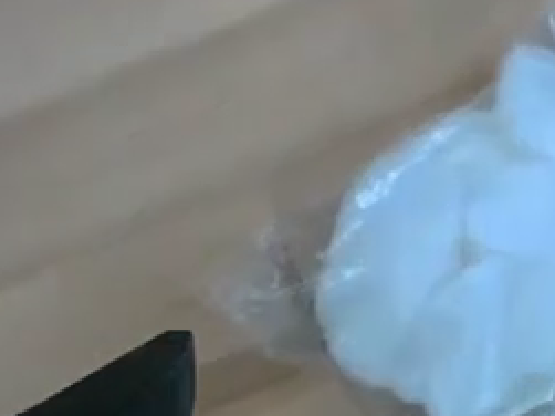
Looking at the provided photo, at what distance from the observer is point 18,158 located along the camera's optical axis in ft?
0.496

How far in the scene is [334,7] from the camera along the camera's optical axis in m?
0.165

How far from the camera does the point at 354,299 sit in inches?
5.94

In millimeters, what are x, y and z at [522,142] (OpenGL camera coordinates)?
(53, 14, -152)

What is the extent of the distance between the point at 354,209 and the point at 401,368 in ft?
0.116

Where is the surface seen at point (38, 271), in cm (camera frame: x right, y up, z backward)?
(-4.9, -1.3, -15.0)

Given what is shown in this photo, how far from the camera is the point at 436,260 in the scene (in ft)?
0.487

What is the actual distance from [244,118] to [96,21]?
3.7 cm

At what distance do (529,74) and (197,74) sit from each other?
0.242 feet

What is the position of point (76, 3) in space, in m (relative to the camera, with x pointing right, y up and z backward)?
(-0.043, 0.043, -0.156)

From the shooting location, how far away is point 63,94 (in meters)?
0.154

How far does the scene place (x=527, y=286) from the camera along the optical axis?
0.482 ft

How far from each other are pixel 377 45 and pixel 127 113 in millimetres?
58

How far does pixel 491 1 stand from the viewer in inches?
6.73

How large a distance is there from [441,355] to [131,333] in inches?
2.56

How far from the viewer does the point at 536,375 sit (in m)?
0.147

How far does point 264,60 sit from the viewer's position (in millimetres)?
161

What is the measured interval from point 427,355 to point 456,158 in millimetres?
42
